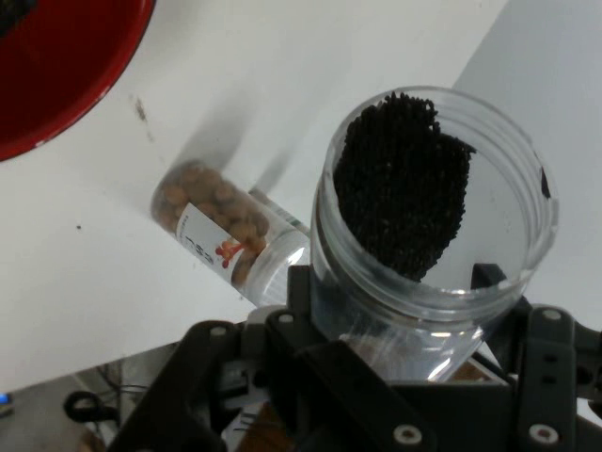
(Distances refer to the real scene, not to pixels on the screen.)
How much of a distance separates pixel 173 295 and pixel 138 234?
4.62 inches

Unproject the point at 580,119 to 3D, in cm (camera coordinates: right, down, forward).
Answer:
(39.5, -15.1, 81.4)

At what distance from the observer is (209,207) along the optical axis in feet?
1.395

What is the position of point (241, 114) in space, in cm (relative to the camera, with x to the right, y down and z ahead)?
(-5.0, -9.2, 47.1)

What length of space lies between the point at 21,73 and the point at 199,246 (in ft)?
0.634

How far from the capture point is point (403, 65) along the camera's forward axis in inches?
26.63

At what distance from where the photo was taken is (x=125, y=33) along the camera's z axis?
0.261m

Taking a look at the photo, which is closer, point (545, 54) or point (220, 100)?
point (220, 100)

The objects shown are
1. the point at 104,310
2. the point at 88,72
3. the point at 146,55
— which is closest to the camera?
the point at 88,72

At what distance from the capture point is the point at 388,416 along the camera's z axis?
9.8 centimetres

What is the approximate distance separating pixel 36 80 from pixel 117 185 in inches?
5.94

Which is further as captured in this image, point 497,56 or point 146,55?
point 497,56

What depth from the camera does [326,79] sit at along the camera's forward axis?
55.0 cm

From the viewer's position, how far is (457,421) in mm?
108

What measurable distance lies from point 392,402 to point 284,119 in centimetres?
44.8

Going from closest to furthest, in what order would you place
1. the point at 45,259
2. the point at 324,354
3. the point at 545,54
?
1. the point at 324,354
2. the point at 45,259
3. the point at 545,54

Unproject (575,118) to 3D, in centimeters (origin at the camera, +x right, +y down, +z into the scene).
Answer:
(38.9, -15.3, 81.9)

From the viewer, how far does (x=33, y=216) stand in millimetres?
361

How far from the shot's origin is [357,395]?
10.4 cm

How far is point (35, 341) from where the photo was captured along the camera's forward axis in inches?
16.91

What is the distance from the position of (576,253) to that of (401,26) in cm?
46.7

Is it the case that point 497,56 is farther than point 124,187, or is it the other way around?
point 497,56

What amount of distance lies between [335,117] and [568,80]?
40.7 centimetres
